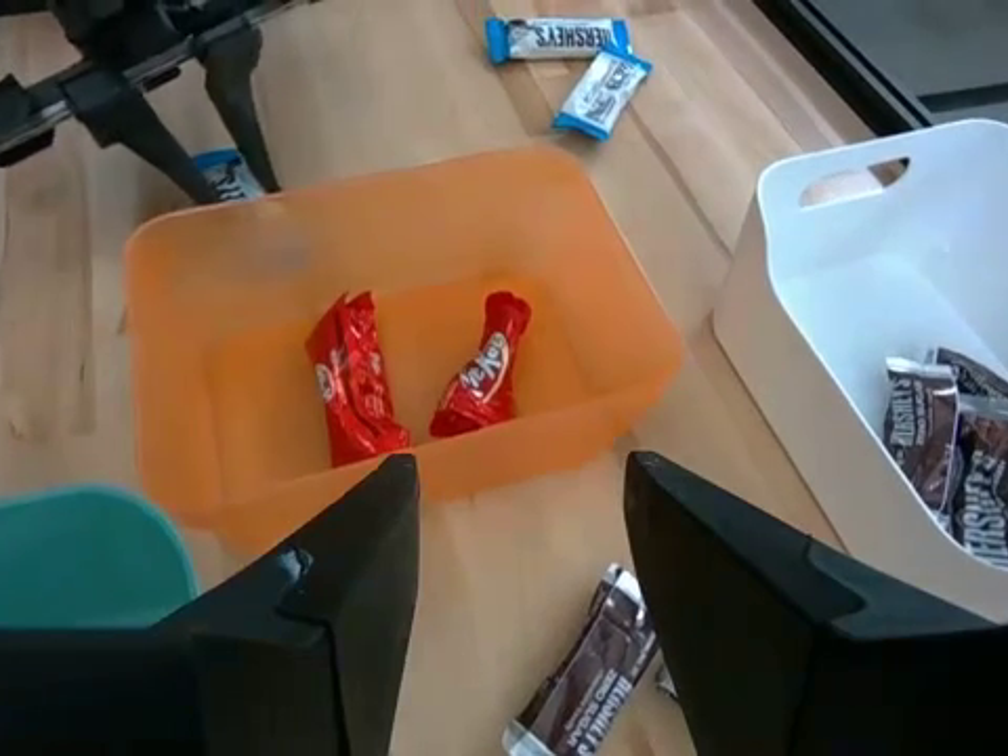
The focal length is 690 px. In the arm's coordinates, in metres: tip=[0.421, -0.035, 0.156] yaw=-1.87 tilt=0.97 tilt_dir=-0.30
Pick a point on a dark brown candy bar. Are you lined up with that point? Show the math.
Dark brown candy bar: at (559, 727)
Where the gripper would land, going straight down: (505, 684)
Offset right in the picture ~ 0.017 m
Offset up in the picture ~ -0.016 m
Picture right, in the arm's axes = (cos(yaw), sin(yaw)) = (cos(-1.87), sin(-1.87)) = (-0.295, -0.956)
Picture up, in the arm's axes = (-sin(yaw), cos(yaw)) = (0.956, -0.295)
Move = offset right * picture right + offset up * picture up = 0.017 * (-0.295, -0.956) + (-0.016) * (0.956, -0.295) = (-0.020, -0.012) m
Goal = tip + move = (0.421, -0.035) + (-0.020, -0.012) = (0.401, -0.047) m
Length of the move = sqrt((-0.020)**2 + (-0.012)**2) = 0.023 m
Lined up (within 0.02 m)? 0.023 >= 0.02, so no
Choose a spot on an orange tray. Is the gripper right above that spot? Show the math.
Orange tray: at (444, 232)
Where the gripper would land, going straight down: (505, 684)
Offset right in the picture ~ -0.026 m
Offset up in the picture ~ 0.182 m
Picture right, in the arm's axes = (cos(yaw), sin(yaw)) = (cos(-1.87), sin(-1.87)) = (-0.295, -0.956)
Picture up, in the arm's axes = (-sin(yaw), cos(yaw)) = (0.956, -0.295)
Move = offset right * picture right + offset up * picture up = -0.026 * (-0.295, -0.956) + 0.182 * (0.956, -0.295) = (0.182, -0.029) m
Goal = tip + move = (0.421, -0.035) + (0.182, -0.029) = (0.603, -0.064) m
Length of the move = sqrt(0.182**2 + (-0.029)**2) = 0.184 m
Lined up (within 0.02 m)? 0.184 >= 0.02, so no
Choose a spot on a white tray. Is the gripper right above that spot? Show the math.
White tray: at (979, 261)
Where the gripper would land, going straight down: (505, 684)
Offset right in the picture ~ 0.225 m
Offset up in the picture ~ 0.178 m
Picture right, in the arm's axes = (cos(yaw), sin(yaw)) = (cos(-1.87), sin(-1.87)) = (-0.295, -0.956)
Picture up, in the arm's axes = (-sin(yaw), cos(yaw)) = (0.956, -0.295)
Move = offset right * picture right + offset up * picture up = 0.225 * (-0.295, -0.956) + 0.178 * (0.956, -0.295) = (0.104, -0.268) m
Goal = tip + move = (0.421, -0.035) + (0.104, -0.268) = (0.525, -0.303) m
Length of the move = sqrt(0.104**2 + (-0.268)**2) = 0.287 m
Lined up (within 0.02 m)? 0.287 >= 0.02, so no
